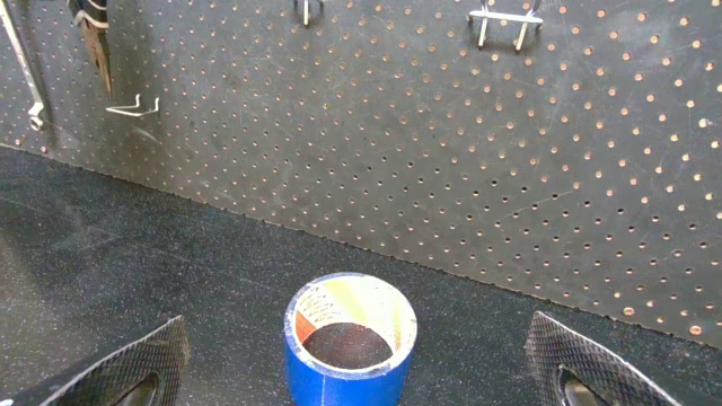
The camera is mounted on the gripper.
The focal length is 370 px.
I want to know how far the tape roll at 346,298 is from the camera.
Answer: Along the camera's viewing axis, the tape roll at 346,298 is 29.2 cm out.
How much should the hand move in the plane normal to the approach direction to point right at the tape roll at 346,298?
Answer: The sideways and vertical offset from the gripper's axis to the tape roll at 346,298 is 1.3 cm to the left and 12.8 cm down.
